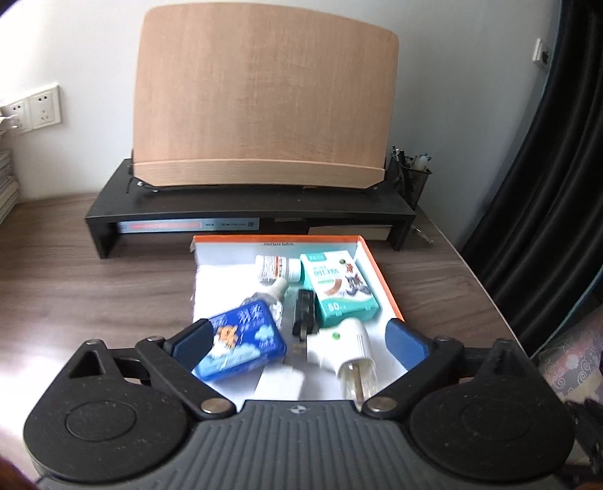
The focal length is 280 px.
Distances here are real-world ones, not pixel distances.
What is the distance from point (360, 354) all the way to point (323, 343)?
39 mm

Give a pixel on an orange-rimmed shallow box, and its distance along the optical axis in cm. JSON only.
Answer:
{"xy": [371, 264], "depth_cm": 35.4}

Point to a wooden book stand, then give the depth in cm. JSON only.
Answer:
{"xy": [264, 94], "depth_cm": 34.0}

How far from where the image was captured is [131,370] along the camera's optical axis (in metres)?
0.083

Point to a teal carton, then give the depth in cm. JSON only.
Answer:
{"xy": [339, 294], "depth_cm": 31.9}

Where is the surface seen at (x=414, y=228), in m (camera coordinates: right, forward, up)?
(0.227, 0.520, 0.056)

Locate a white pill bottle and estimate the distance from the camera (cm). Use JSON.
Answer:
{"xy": [279, 268], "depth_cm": 34.0}

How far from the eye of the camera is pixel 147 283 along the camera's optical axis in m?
0.326

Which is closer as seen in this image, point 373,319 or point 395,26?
point 373,319

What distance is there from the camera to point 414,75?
0.456 m

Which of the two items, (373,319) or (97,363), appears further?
(373,319)

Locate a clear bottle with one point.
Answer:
[271, 302]

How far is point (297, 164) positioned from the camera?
0.385 meters

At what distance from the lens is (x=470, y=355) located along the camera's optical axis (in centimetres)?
8.3

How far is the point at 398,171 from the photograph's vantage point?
53.5 cm

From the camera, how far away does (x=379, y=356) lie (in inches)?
11.69

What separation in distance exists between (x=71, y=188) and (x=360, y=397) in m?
0.649

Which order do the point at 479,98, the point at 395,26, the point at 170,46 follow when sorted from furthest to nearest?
1. the point at 479,98
2. the point at 395,26
3. the point at 170,46

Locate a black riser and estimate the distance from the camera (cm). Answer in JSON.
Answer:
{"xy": [249, 211], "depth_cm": 34.8}

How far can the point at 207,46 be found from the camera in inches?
11.25

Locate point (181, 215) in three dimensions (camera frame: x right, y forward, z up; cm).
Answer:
(-14.9, 32.9, 5.3)

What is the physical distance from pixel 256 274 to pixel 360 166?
23.0 cm

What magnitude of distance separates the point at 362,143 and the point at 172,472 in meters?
0.444
